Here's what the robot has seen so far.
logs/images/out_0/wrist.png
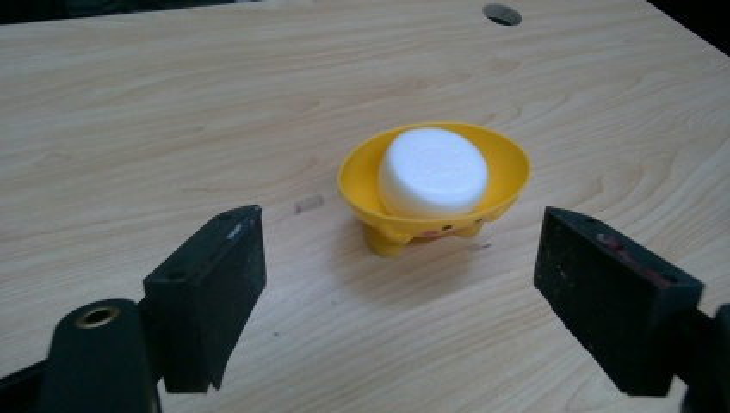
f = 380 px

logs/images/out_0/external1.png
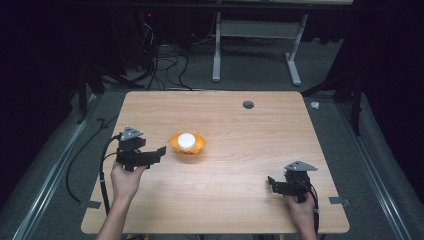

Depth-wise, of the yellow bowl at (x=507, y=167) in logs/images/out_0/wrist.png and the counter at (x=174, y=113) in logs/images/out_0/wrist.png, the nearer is the yellow bowl.
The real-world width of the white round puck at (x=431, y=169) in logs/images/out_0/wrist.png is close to 6.5 centimetres.
